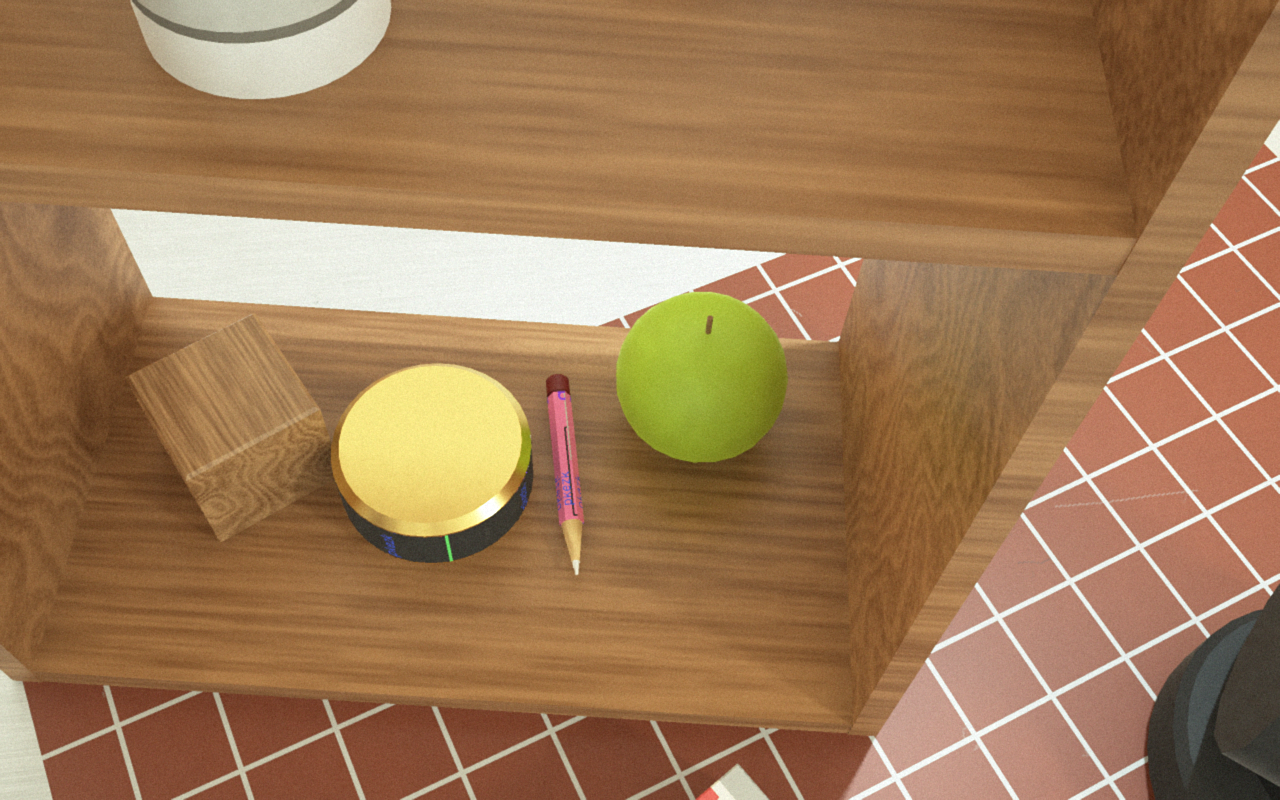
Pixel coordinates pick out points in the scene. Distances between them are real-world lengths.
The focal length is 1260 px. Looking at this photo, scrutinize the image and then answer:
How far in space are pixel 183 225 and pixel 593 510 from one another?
0.272m

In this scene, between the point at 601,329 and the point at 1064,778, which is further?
the point at 601,329

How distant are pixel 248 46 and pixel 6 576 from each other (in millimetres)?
320

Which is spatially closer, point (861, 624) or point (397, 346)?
point (861, 624)

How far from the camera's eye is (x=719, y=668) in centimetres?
52.2

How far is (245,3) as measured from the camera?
24.0 cm

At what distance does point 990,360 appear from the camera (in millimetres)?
348

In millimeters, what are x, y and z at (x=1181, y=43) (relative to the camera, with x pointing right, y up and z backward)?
(101, 67, -235)

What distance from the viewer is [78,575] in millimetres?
533

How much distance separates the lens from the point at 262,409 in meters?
0.512

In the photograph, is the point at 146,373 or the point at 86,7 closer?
the point at 86,7

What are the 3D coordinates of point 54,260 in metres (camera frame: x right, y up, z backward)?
(-0.236, 0.056, -0.507)

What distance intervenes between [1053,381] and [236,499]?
1.164 feet

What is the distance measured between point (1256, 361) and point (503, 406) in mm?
379

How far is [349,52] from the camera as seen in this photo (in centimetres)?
26.2

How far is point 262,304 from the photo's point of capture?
2.005ft

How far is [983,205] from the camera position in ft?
0.829
